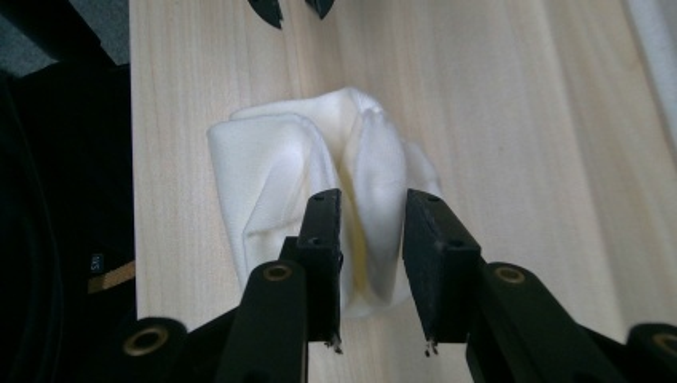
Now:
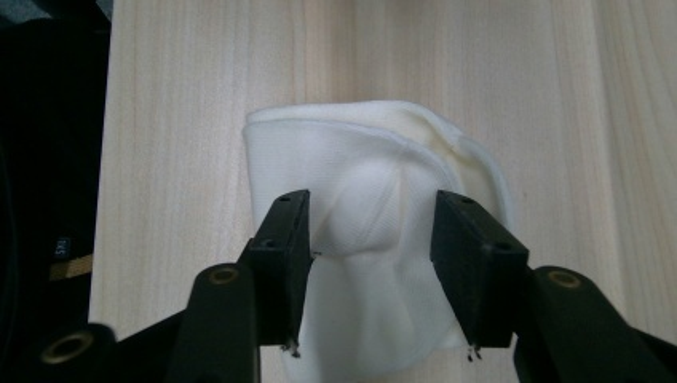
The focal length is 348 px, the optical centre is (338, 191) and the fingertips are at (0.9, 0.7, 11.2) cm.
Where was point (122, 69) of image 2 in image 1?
[142, 87]
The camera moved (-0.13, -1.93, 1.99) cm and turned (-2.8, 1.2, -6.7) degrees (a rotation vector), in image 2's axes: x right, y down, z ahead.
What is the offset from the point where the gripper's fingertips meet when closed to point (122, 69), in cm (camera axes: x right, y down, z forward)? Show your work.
In image 1: (142, 87)
Lens distortion: small
Corrected for the turn = (142, 87) rotated by (2.8, -1.2, 6.7) degrees = (144, 43)
Disparity in y = 43 - 69 = -26 px
Pixels from centre = 43 - 191 = -148 px
Depth = (focal length · move down - pixels from centre · move ahead) / disparity = (348 · (-1.93) - (-148) · 1.99) / (-26) = (-671.64 - (-294.52)) / (-26) = -377.12 / (-26) = 14.5 cm
Right of the camera = (x - centre x) · depth / focal length = (122 - 338) · 14.5 / 348 = -9.0 cm
Down from the camera = (y - centre y) · depth / focal length = (69 - 191) · 14.5 / 348 = -5.1 cm
From the fingertips = (right, down, depth) - fingertips = (-9.0, -5.1, 14.5) - (0.9, 0.7, 11.2) = (-9.9, -5.8, 3.3) cm
If I closed now, would that point be between the fingertips? no
